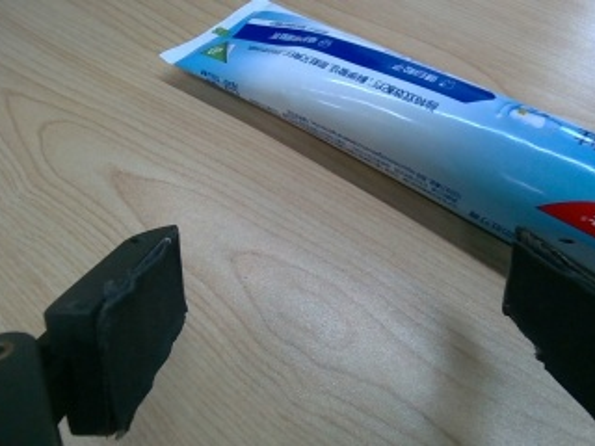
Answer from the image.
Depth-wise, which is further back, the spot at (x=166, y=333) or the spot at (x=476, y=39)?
Ranking the spot at (x=166, y=333) and the spot at (x=476, y=39) by depth, the farther comes out as the spot at (x=476, y=39).
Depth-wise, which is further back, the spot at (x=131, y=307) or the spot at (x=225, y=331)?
Ranking the spot at (x=131, y=307) and the spot at (x=225, y=331) by depth, the farther comes out as the spot at (x=225, y=331).
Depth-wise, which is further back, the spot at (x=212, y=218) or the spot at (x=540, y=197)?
Ranking the spot at (x=212, y=218) and the spot at (x=540, y=197) by depth, the farther comes out as the spot at (x=212, y=218).
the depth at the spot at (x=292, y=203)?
The estimated depth of the spot at (x=292, y=203) from the camera is 14.0 cm.
